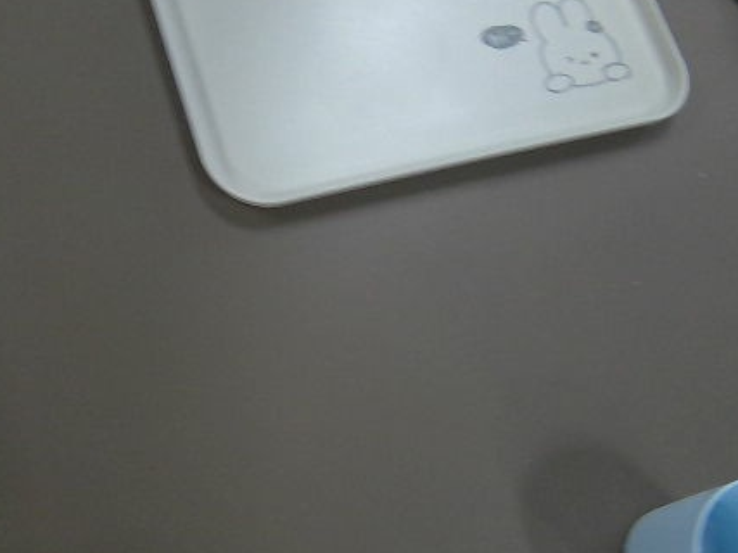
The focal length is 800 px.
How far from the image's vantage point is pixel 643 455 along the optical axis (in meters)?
0.430

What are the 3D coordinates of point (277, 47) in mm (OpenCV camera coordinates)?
(-54, -134, 478)

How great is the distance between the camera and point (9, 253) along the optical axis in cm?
40.1

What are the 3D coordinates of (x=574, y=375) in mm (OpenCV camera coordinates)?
(111, 54, 437)

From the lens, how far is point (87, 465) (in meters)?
0.371

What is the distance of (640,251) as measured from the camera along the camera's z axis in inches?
18.73

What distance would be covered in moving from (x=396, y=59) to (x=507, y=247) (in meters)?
0.135

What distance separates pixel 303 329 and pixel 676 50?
1.014 feet

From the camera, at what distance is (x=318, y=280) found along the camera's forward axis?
0.427m

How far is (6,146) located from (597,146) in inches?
13.24

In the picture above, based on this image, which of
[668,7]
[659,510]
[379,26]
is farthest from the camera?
[668,7]

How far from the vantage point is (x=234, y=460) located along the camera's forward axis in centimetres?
38.4

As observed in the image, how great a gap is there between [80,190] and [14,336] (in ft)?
0.277

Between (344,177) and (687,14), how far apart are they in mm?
266

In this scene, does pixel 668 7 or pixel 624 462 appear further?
pixel 668 7

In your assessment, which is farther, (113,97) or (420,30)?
(420,30)

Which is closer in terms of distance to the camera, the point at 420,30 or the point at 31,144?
the point at 31,144

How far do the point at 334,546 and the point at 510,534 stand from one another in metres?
0.089

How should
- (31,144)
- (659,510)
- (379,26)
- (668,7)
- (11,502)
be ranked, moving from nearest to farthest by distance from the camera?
(11,502)
(659,510)
(31,144)
(379,26)
(668,7)

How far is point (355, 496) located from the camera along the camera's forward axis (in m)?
0.388

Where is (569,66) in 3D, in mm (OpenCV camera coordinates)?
(125, -131, 516)

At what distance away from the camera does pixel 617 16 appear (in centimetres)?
53.7

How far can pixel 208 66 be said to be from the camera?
463 millimetres
